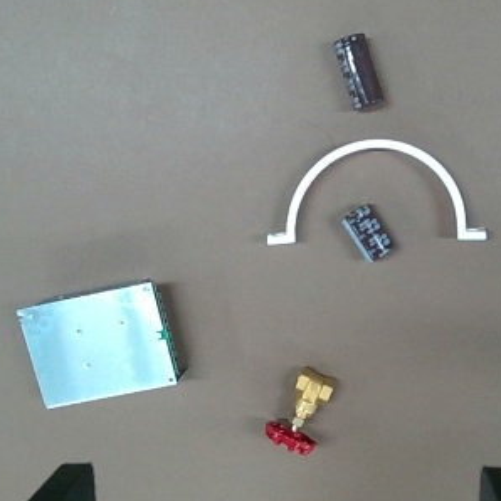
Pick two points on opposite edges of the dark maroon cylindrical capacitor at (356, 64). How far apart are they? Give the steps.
Physical size ≈ 6.2 cm
Endpoints: (348, 35), (368, 106)
Apparent size = √((368 − 348)² + (106 − 35)²) = 74 px
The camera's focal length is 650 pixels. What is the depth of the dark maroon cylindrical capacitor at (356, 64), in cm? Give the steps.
Distance from the camera = focal length × physical size ÷ apparent size = 650 × 6.2 ÷ 74 = 54.5 cm
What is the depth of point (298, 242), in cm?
61.5
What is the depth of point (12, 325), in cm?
63.5
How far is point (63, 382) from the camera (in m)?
0.60
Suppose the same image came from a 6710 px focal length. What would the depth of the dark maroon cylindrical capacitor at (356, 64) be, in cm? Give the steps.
Distance from the camera = focal length × physical size ÷ apparent size = 6710 × 6.2 ÷ 74 = 562.2 cm
